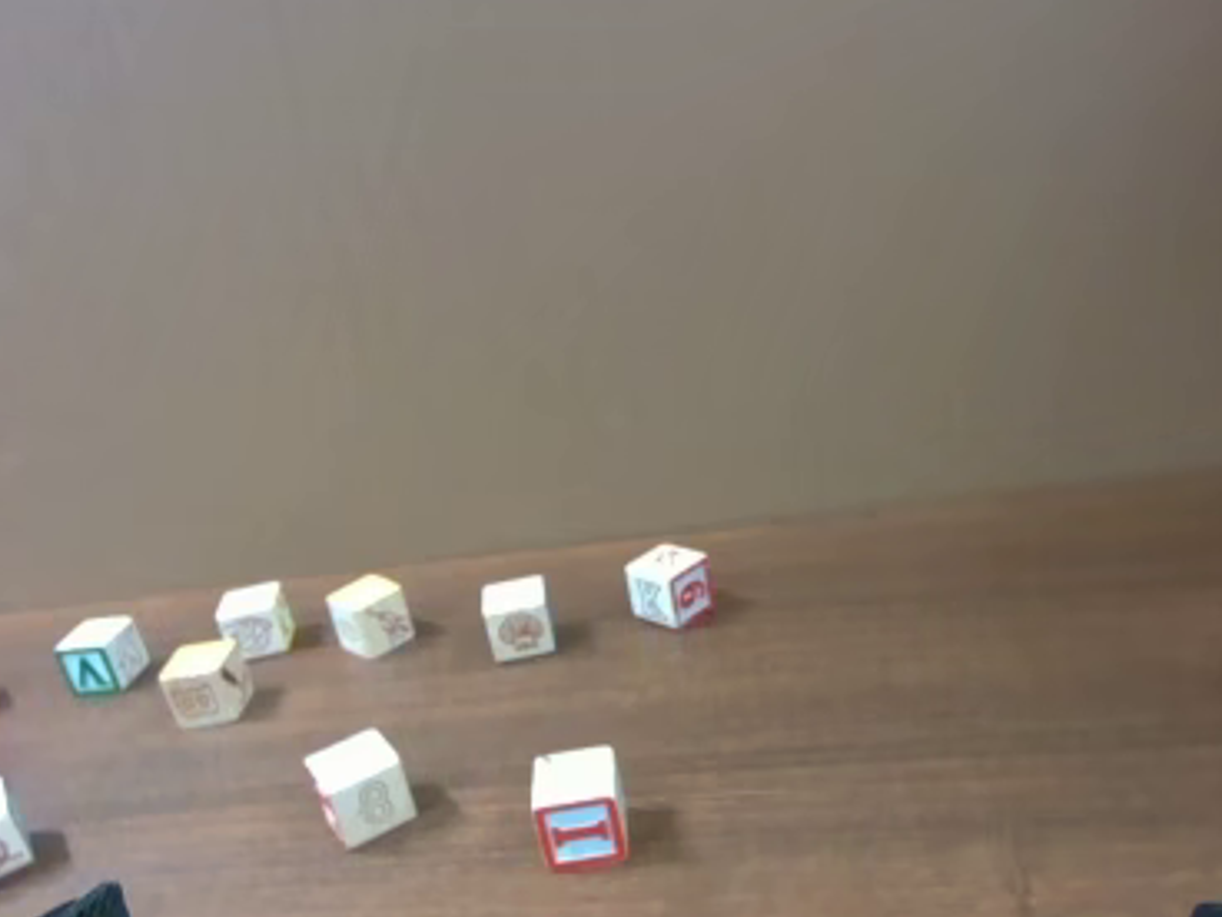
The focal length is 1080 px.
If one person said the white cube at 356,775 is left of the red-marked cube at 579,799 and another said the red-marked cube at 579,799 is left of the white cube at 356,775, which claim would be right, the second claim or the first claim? the first claim
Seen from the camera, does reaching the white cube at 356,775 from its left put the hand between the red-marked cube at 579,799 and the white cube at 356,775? no
